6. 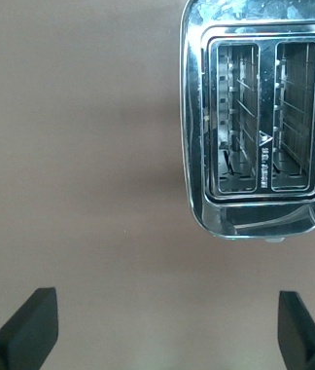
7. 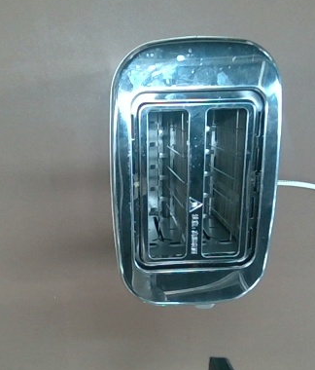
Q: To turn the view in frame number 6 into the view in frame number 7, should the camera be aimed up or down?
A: up
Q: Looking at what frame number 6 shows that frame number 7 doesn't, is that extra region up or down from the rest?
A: down
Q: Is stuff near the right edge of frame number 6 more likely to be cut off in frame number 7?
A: no
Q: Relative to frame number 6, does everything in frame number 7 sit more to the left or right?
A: left
